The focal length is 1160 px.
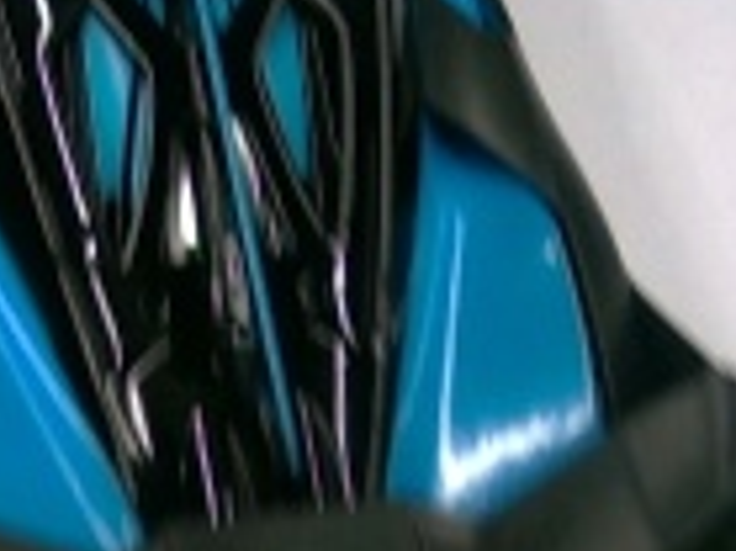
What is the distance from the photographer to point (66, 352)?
2.95 inches

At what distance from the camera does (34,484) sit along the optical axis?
0.07 m

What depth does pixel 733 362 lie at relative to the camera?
13.1 centimetres

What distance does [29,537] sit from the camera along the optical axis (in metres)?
0.07

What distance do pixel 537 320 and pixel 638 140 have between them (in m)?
0.06

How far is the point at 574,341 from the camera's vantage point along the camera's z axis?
0.273 ft

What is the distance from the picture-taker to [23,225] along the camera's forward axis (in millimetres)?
78

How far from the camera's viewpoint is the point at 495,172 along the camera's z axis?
0.290ft

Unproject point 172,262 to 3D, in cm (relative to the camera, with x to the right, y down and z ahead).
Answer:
(-1.4, -0.1, 7.9)

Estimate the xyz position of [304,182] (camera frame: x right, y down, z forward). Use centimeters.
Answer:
(-0.5, -0.7, 8.4)

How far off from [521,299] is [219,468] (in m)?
0.03

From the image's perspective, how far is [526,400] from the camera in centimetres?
8.0

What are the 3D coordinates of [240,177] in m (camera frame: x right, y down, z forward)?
(-0.009, -0.007, 0.083)

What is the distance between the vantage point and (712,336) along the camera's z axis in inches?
5.19
